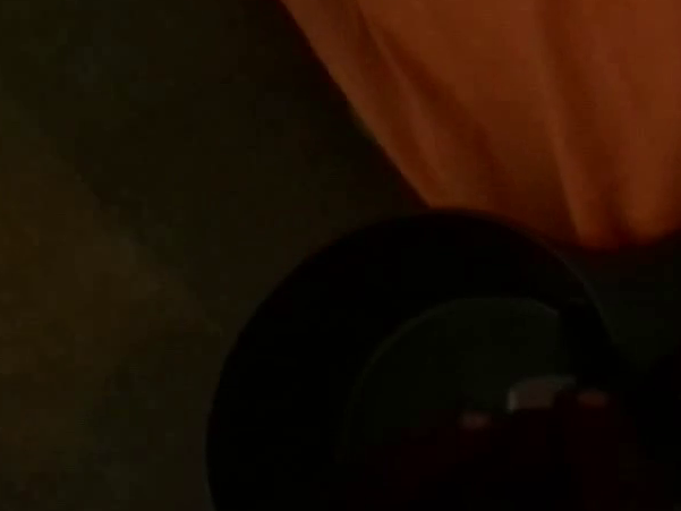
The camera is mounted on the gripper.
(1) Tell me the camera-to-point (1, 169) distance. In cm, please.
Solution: 28.2 cm
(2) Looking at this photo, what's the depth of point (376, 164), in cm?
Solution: 31.0 cm
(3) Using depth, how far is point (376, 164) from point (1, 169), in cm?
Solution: 12.3 cm
